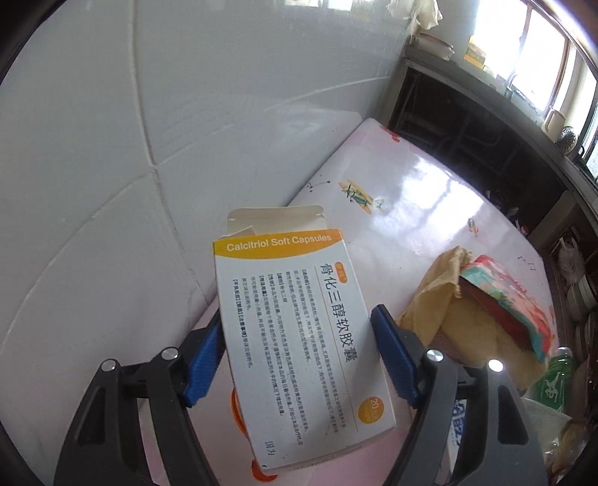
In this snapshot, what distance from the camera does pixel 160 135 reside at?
0.304 feet

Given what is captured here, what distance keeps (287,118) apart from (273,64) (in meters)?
0.071

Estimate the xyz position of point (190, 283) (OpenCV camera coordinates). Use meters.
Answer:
(-0.097, 0.028, 0.187)

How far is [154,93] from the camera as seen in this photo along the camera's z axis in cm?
7.3

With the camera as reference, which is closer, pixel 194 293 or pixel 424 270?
pixel 194 293

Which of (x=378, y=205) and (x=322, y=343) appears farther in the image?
(x=378, y=205)

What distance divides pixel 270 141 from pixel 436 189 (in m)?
0.330

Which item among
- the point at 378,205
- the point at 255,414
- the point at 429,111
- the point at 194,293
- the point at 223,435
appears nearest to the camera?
the point at 255,414

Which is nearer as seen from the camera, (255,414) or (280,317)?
(255,414)

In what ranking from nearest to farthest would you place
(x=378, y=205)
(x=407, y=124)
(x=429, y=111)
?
(x=378, y=205), (x=429, y=111), (x=407, y=124)

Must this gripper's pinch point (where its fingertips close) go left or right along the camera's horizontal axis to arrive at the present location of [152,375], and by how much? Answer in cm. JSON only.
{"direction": "left", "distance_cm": 4.9}

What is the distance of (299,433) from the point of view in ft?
0.221

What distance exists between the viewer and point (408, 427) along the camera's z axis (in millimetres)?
140

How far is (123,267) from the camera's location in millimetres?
108

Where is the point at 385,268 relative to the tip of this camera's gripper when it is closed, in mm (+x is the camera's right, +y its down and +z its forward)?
(94, -16, 107)

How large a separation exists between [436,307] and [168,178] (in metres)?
0.221

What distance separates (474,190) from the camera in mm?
415

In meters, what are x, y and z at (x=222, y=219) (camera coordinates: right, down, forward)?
(-0.067, -0.028, 0.192)

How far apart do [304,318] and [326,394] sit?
3.3 cm

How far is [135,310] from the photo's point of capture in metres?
0.129

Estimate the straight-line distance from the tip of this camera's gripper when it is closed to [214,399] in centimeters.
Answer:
9.9

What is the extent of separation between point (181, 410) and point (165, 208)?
4.53 inches

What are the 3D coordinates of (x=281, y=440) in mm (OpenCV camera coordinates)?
(-7, 71, 65)

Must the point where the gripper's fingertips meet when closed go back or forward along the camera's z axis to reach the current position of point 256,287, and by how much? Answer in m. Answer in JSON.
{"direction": "back", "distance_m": 0.033}

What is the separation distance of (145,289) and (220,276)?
82mm

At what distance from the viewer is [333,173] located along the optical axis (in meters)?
0.327

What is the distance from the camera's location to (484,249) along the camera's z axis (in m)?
0.296
